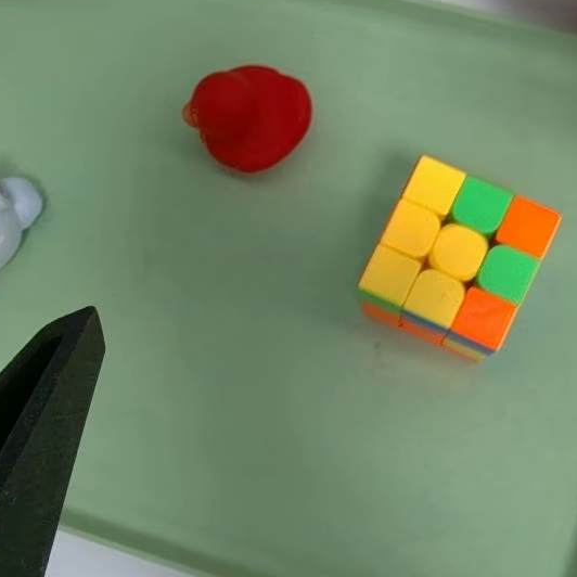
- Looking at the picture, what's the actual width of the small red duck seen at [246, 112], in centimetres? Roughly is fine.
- 4 centimetres.
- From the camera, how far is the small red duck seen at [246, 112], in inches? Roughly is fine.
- 11 inches.
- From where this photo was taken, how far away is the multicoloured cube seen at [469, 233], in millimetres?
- 251 millimetres.
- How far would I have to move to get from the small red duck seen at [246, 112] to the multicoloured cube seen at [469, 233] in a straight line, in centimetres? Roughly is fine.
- 11 centimetres.
